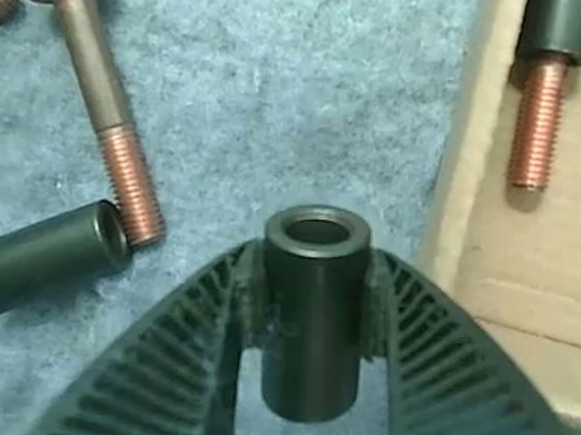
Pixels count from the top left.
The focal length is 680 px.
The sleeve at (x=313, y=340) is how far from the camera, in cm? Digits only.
11.1
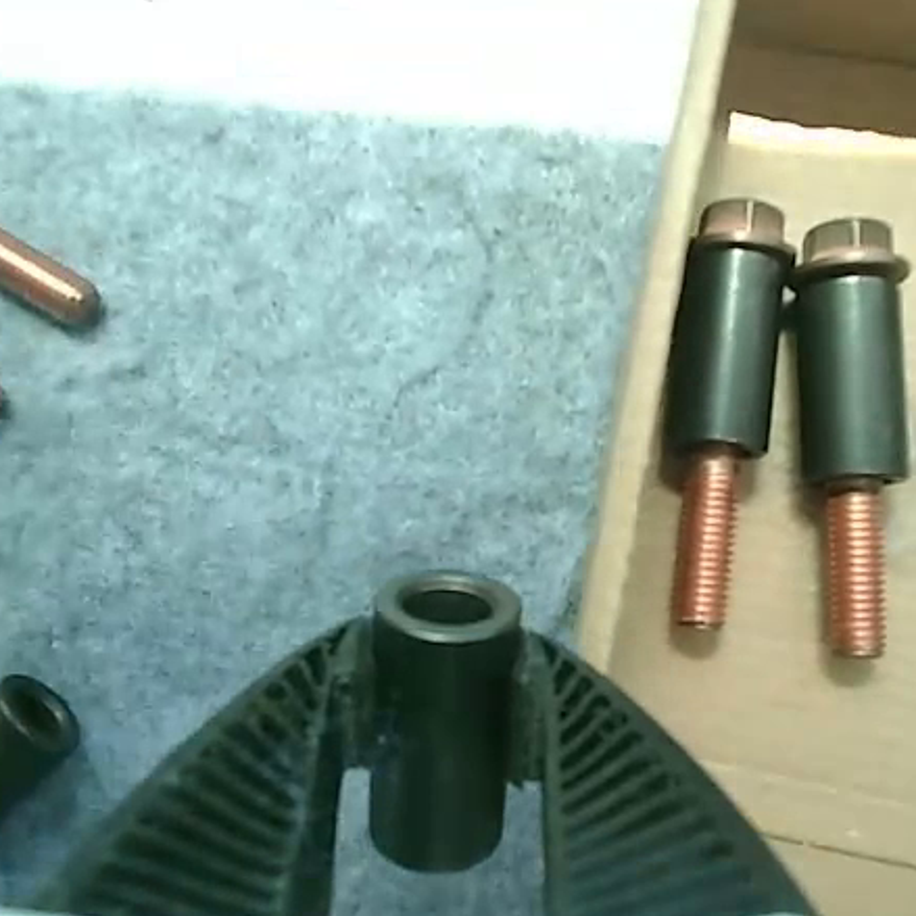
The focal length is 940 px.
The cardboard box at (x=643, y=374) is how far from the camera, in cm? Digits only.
12.6
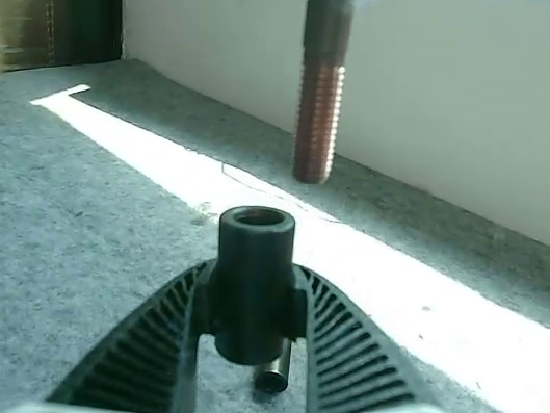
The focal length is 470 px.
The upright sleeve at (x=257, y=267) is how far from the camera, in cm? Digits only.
10.4
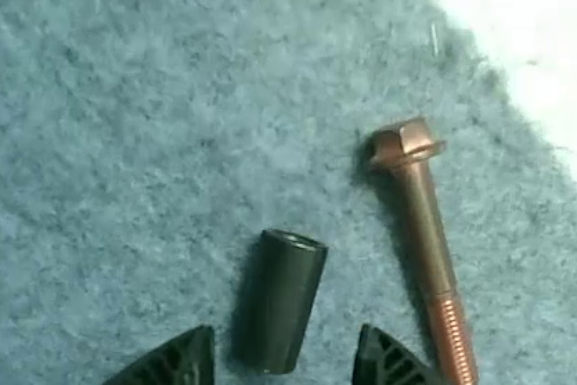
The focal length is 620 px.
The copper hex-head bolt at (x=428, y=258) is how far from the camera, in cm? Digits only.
16.4
